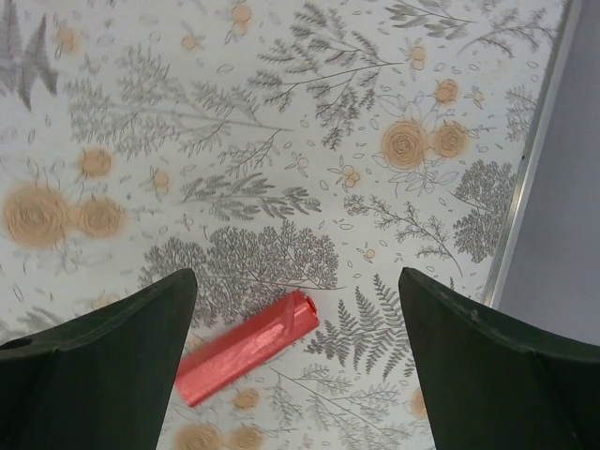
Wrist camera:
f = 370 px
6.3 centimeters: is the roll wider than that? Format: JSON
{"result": false}
